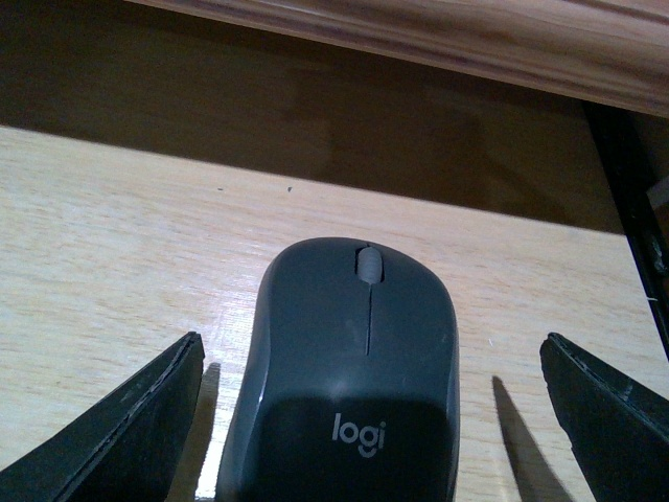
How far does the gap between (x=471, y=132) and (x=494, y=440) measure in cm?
13.2

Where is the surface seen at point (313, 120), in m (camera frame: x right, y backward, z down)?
(-0.009, -0.176, -0.057)

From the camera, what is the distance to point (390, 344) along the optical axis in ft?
0.321

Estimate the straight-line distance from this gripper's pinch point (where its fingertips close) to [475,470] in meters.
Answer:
0.048

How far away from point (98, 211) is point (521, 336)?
0.147 meters

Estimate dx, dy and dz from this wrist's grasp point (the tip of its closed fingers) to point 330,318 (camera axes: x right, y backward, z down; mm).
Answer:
(-9, 1, -8)

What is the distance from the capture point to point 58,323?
0.117 metres

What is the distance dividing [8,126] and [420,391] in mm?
168

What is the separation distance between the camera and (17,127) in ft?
0.493

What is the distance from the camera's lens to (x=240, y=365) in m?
0.120

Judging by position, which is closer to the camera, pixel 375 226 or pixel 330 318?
pixel 330 318

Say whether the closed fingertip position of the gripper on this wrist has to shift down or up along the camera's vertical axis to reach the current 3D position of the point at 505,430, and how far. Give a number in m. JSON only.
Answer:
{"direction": "down", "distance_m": 0.028}

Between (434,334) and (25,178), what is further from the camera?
(25,178)

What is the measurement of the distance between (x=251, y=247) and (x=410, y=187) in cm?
6.8

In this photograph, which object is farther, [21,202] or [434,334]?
[21,202]

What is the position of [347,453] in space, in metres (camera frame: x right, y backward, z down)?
(0.003, -0.083, 0.040)

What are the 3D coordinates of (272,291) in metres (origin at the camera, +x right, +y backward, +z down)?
(-0.016, -0.106, 0.009)

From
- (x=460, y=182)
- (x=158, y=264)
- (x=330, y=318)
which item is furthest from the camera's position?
(x=460, y=182)

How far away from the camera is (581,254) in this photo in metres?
0.162

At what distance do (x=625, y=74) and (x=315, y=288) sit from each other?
9.7cm

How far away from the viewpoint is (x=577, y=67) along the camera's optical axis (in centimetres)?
10.6

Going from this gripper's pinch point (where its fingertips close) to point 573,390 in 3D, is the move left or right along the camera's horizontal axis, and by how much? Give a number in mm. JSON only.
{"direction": "right", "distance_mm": 43}

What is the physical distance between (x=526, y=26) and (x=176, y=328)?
0.123m

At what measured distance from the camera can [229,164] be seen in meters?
0.158

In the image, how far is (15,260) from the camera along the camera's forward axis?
0.124m

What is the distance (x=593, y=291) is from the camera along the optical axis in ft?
0.502

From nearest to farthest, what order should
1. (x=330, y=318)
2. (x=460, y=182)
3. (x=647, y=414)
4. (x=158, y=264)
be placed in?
(x=647, y=414), (x=330, y=318), (x=158, y=264), (x=460, y=182)
